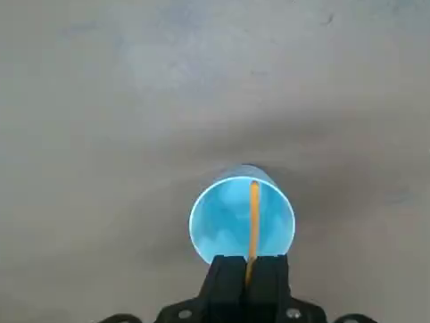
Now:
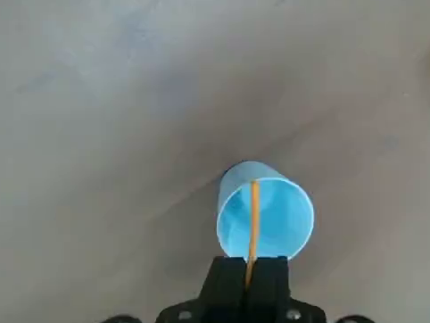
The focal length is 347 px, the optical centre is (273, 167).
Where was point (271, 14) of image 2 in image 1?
[315, 33]
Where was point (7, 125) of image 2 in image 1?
[43, 59]
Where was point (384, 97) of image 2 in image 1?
[407, 148]
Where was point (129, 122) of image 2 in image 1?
[151, 92]
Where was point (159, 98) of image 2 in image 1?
[185, 78]
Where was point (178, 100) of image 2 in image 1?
[203, 86]
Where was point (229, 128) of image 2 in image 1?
[243, 128]
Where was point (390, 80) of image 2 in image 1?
[417, 133]
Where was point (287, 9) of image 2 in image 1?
[332, 33]
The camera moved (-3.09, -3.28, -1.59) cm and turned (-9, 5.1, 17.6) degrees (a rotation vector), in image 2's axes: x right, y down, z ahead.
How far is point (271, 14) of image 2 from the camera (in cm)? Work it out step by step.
In image 1: (315, 33)
Lens distortion: small
Corrected for the turn = (315, 33) rotated by (9, -5.1, -17.6) degrees = (232, -35)
Parallax in y = -35 − 14 = -49 px
Pixels from centre = -35 − 167 = -202 px
Depth = (focal length × move down − pixels from centre × move ahead) ÷ parallax = (347 × (-3.28) − (-202) × (-1.59)) ÷ (-49) = (-1138.16 − 321.18) ÷ (-49) = -1459.34 ÷ (-49) = 29.8 cm
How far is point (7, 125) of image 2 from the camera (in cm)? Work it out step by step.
In image 1: (43, 59)
Lens distortion: small
Corrected for the turn = (43, 59) rotated by (9, -5.1, -17.6) degrees = (-51, 78)
Parallax in x = -51 − 7 = -58 px
Pixels from centre = -51 − 273 = -324 px
Depth = (focal length × move right − pixels from centre × move ahead) ÷ parallax = (347 × (-3.09) − (-324) × (-1.59)) ÷ (-58) = (-1072.23 − 515.16) ÷ (-58) = -1587.39 ÷ (-58) = 27.4 cm
